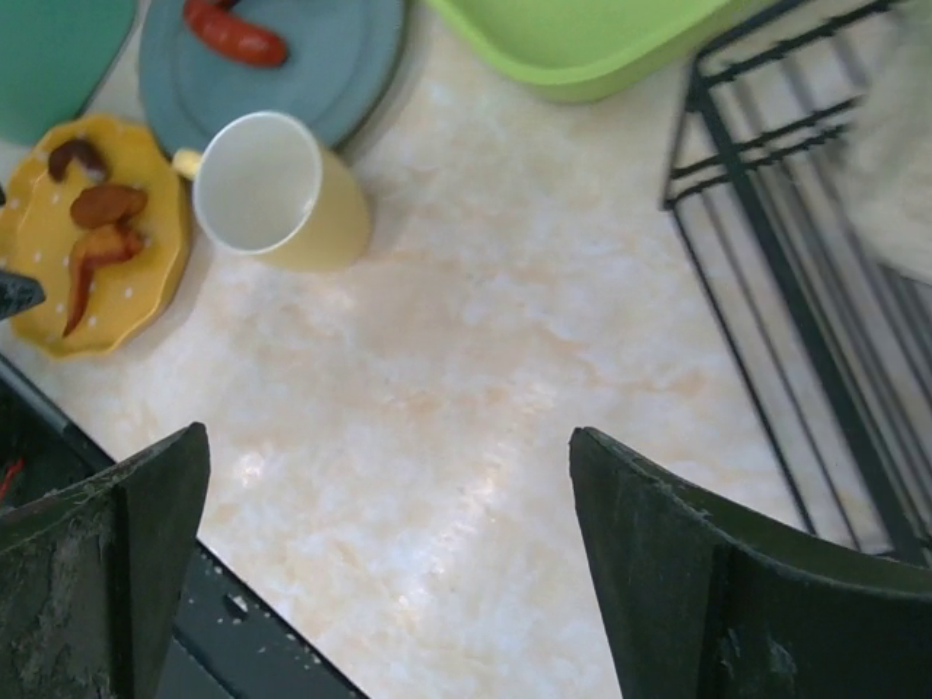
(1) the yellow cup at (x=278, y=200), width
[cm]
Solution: 8.5 centimetres
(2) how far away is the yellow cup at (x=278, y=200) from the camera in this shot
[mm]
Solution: 414 millimetres
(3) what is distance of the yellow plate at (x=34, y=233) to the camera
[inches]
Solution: 20.7 inches
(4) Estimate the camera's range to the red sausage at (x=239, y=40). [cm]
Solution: 44.2 centimetres
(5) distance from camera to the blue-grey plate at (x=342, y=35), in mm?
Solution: 444 millimetres
